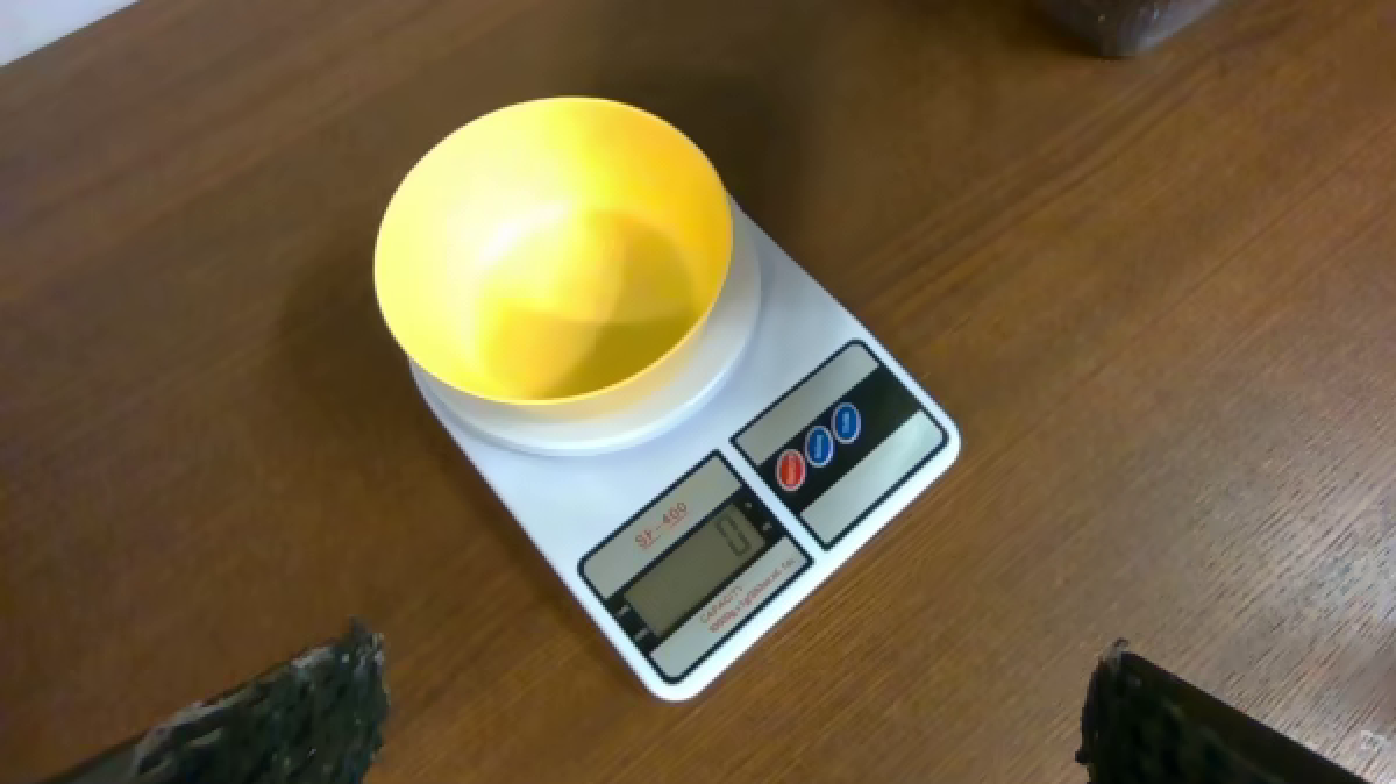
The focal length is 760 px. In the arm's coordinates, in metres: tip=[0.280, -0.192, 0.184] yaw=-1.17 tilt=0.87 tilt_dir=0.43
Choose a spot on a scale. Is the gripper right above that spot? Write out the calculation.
Scale: at (696, 547)
Spot straight below the gripper: (762, 727)
Error right in the image ≈ -0.023 m
Error up in the image ≈ 0.060 m
Image right, in the arm's axes = (cos(yaw), sin(yaw)) = (cos(-1.17), sin(-1.17)) = (0.390, -0.921)
Image up, in the arm's axes = (-sin(yaw), cos(yaw)) = (0.921, 0.390)
Move = error right · image right + error up · image up = -0.023 · (0.390, -0.921) + 0.060 · (0.921, 0.390) = (0.046, 0.045) m
New position = tip + move = (0.280, -0.192) + (0.046, 0.045) = (0.326, -0.147) m
Length of the move = √(0.046² + 0.045²) = 0.064 m
Lined up (within 0.02 m)? 0.064 ≥ 0.02, so no
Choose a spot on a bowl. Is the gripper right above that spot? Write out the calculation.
Bowl: at (554, 264)
Spot straight below the gripper: (762, 727)
Error right in the image ≈ -0.080 m
Error up in the image ≈ 0.167 m
Image right, in the arm's axes = (cos(yaw), sin(yaw)) = (cos(-1.17), sin(-1.17)) = (0.390, -0.921)
Image up, in the arm's axes = (-sin(yaw), cos(yaw)) = (0.921, 0.390)
Move = error right · image right + error up · image up = -0.080 · (0.390, -0.921) + 0.167 · (0.921, 0.390) = (0.123, 0.139) m
New position = tip + move = (0.280, -0.192) + (0.123, 0.139) = (0.403, -0.053) m
Length of the move = √(0.123² + 0.139²) = 0.186 m
Lined up (within 0.02 m)? 0.186 ≥ 0.02, so no
